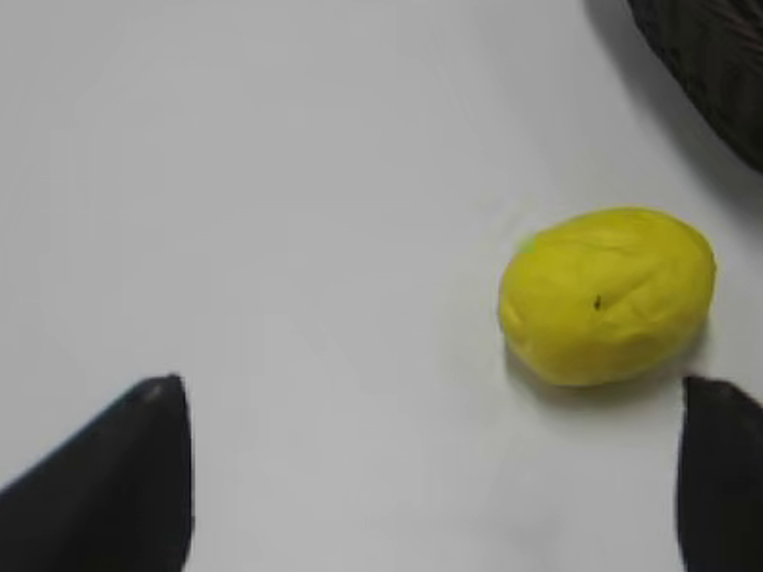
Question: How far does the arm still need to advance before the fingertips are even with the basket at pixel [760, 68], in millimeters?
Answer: Around 241 millimeters to go.

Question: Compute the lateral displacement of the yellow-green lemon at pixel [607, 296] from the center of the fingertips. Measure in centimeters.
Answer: It's 6.3 centimeters right.

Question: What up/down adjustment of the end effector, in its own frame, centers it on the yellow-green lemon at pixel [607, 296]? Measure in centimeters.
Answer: Move the gripper 7.7 centimeters down.

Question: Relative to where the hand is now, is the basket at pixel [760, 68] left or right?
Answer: Right, that's it.

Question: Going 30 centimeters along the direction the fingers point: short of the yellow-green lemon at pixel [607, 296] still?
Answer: No.

